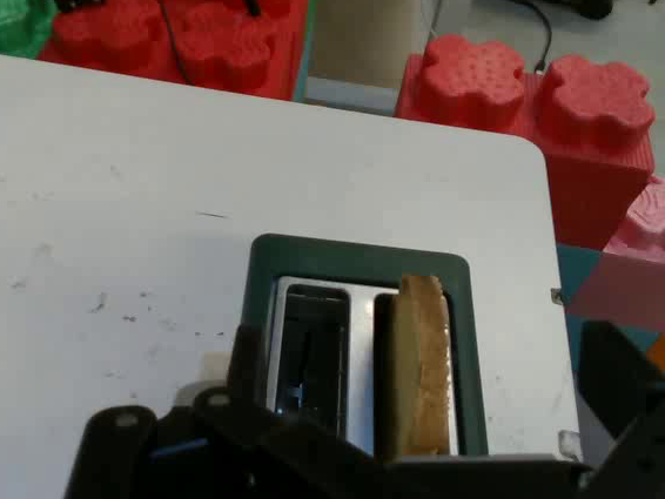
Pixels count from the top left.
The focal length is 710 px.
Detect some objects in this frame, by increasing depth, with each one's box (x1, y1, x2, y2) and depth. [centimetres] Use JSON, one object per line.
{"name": "bread slice", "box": [375, 275, 450, 461], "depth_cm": 31.2}
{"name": "red plastic block", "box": [396, 55, 654, 250], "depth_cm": 81.9}
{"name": "pink plastic block", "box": [538, 55, 654, 153], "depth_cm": 82.8}
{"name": "pink plastic block", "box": [418, 35, 524, 130], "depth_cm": 83.0}

